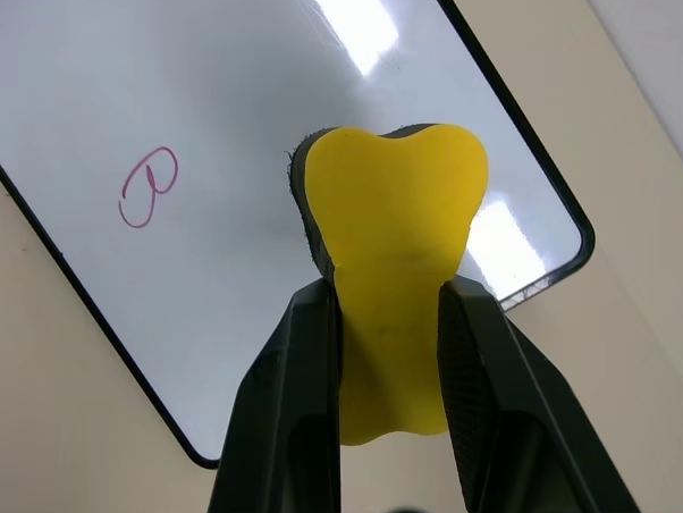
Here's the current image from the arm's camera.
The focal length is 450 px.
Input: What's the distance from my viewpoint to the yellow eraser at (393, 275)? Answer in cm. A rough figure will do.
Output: 9
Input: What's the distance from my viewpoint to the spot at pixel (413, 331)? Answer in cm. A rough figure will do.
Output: 9
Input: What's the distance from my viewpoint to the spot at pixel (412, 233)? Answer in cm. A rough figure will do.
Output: 9
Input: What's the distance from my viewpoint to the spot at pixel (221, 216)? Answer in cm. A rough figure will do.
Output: 19
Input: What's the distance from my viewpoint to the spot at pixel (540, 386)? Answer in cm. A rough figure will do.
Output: 6
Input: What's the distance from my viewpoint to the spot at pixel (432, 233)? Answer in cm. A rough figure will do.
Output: 9
